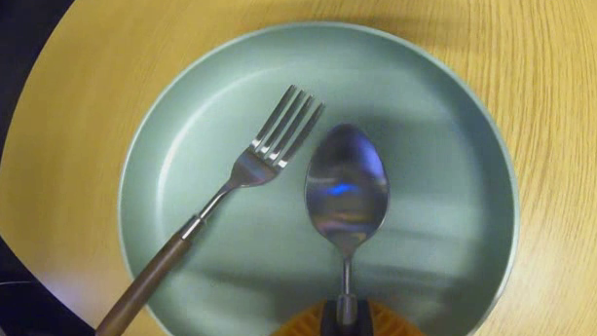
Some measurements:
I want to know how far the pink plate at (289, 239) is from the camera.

This photo doesn't show any pink plate.

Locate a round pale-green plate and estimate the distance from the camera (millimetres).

(421, 112), 149 millimeters

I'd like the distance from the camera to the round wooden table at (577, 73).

~131 millimeters

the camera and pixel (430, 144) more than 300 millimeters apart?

No

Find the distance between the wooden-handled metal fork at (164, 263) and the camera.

~159 millimeters

